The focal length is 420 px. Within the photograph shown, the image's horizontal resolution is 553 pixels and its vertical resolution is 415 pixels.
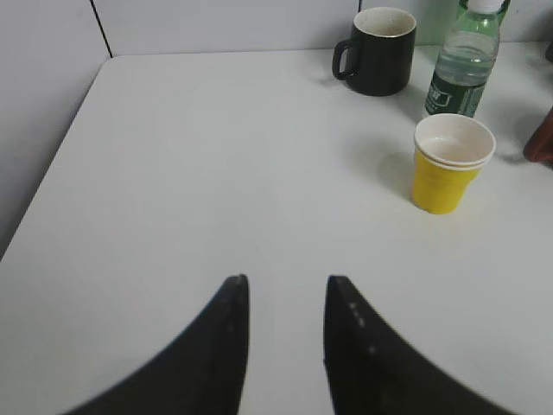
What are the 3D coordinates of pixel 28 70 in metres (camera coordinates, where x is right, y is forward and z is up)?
(-0.320, 0.553, 0.158)

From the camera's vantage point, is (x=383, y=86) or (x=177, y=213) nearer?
(x=177, y=213)

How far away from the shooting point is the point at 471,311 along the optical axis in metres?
0.36

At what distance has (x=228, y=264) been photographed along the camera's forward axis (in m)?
0.40

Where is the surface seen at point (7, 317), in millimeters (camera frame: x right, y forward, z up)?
(-235, 374, -109)

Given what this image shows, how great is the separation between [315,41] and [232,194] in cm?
33.7

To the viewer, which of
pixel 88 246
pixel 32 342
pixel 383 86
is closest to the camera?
pixel 32 342

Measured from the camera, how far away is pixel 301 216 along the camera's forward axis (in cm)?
44.0

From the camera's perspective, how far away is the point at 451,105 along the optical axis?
49.2 centimetres

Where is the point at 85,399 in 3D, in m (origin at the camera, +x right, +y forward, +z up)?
(-0.145, 0.324, -0.156)

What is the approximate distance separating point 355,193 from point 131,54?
45.1cm

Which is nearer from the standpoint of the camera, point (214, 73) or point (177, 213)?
point (177, 213)

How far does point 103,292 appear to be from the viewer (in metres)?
0.39

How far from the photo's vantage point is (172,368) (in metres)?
0.07

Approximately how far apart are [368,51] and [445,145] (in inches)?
7.39

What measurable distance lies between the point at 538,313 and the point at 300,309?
199 mm

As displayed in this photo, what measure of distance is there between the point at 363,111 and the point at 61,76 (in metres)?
0.42

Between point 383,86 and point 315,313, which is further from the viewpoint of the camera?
point 383,86

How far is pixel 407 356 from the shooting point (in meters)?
0.08

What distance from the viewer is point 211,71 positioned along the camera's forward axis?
2.115 feet

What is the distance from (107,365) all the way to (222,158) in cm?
25.3

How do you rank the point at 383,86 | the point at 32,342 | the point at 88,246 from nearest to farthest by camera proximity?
the point at 32,342
the point at 88,246
the point at 383,86

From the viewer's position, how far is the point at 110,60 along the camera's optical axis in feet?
2.23
